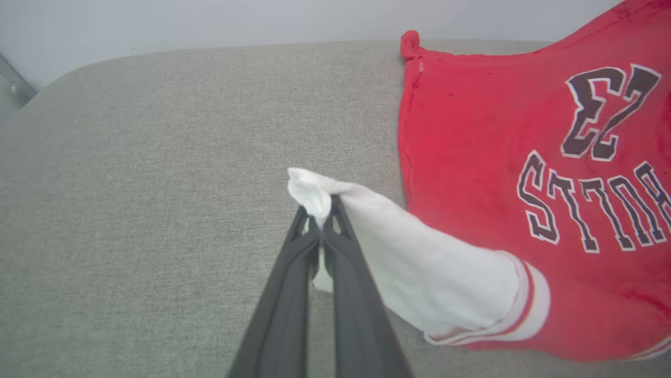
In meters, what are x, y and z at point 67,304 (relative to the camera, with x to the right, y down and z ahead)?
(-0.172, 0.079, 0.154)

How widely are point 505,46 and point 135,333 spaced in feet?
1.749

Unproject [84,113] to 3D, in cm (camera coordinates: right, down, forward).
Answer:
(-27.7, -7.5, 27.0)

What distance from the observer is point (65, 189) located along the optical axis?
0.673ft

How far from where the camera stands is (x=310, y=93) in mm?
282

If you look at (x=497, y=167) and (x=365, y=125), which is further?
(x=365, y=125)

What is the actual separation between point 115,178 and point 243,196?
115mm

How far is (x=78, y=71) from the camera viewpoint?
0.346 m

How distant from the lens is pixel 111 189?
203 mm

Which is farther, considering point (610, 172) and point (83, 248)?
point (610, 172)

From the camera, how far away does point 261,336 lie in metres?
0.054

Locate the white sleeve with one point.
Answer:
(420, 279)

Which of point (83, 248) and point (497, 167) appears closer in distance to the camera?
point (83, 248)

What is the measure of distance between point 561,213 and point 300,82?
27.7cm

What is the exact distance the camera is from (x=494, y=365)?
0.483 ft

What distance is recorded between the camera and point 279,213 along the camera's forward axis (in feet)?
0.631

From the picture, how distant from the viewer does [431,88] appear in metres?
0.287

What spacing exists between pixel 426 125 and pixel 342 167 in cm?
9.9
